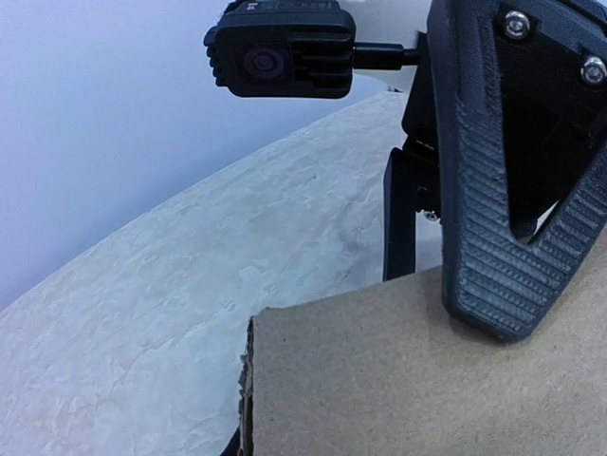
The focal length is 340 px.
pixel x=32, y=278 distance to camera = 307 millimeters
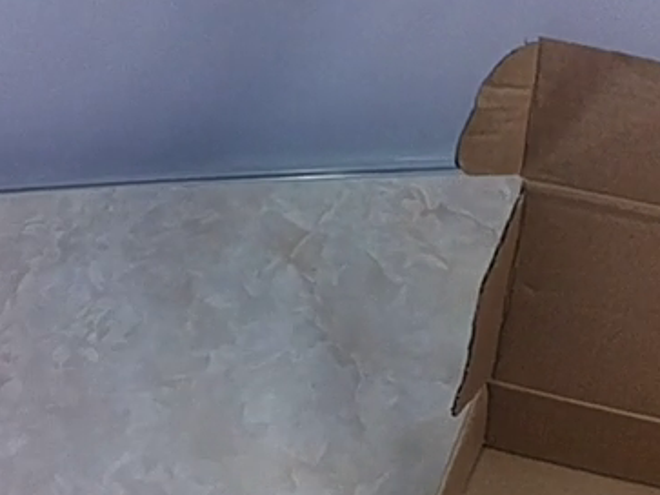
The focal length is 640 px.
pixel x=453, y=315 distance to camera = 349 millimeters
